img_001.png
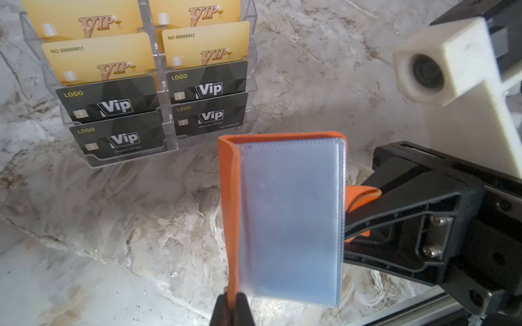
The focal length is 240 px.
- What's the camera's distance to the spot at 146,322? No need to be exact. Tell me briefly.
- Looks like 235mm.
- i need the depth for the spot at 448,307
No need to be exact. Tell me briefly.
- 344mm or so.
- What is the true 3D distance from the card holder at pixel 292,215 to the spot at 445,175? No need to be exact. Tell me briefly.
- It comes to 95mm.
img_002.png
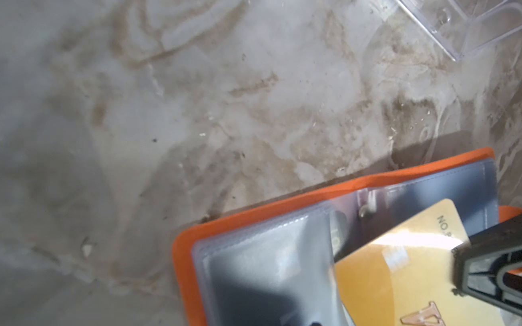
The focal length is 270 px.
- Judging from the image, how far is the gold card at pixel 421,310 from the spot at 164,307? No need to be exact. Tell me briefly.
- 95mm or so.
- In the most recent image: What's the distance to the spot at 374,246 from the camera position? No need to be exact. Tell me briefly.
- The depth is 95mm.
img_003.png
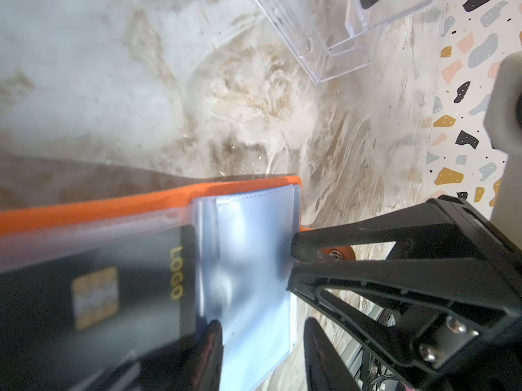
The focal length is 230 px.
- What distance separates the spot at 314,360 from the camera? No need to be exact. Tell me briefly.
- About 74mm.
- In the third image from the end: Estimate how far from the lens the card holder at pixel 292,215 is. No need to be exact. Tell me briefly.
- Close to 123mm.
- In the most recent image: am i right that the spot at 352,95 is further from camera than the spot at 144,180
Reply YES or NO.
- YES
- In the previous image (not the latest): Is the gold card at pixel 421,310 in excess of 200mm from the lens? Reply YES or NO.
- NO
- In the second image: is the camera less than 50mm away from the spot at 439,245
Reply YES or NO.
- NO
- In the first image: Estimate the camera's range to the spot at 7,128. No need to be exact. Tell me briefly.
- 231mm.
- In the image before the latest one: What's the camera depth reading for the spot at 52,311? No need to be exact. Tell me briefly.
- Roughly 83mm.
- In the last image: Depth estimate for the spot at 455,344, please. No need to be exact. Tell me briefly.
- About 94mm.
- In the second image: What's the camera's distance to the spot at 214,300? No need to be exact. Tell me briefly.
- Roughly 91mm from the viewpoint.
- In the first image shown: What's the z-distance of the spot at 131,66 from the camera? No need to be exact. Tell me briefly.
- I'd estimate 217mm.
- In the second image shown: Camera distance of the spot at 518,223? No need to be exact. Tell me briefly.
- Maybe 89mm.
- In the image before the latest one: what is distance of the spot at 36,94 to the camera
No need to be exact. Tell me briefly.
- Depth: 84mm.
